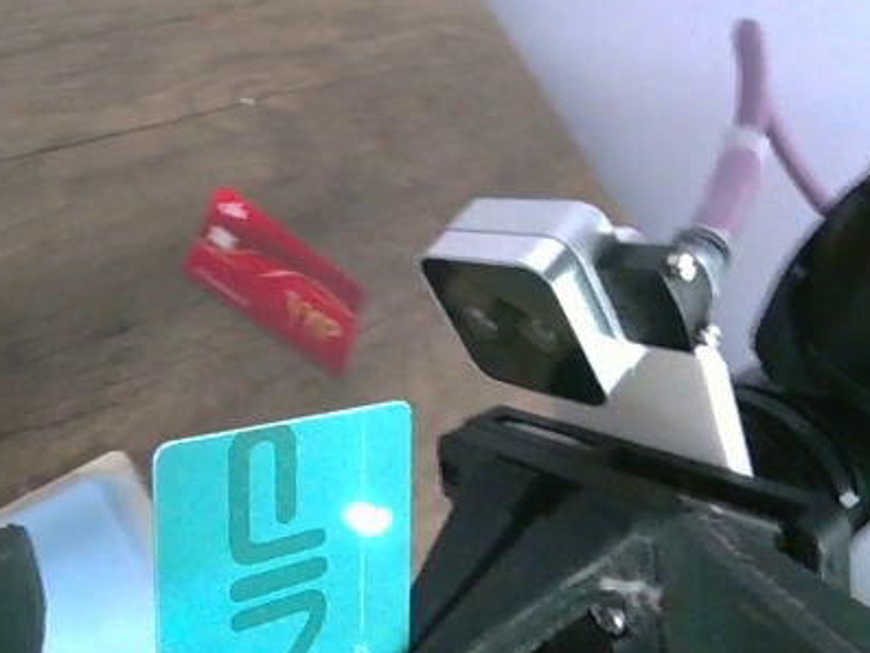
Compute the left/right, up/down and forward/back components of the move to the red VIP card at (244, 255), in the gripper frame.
left: 0.046 m, down: 0.081 m and forward: 0.265 m
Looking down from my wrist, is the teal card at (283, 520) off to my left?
yep
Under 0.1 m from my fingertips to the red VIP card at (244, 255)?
nope
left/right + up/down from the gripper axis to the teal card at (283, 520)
left: 0.012 m and down: 0.034 m
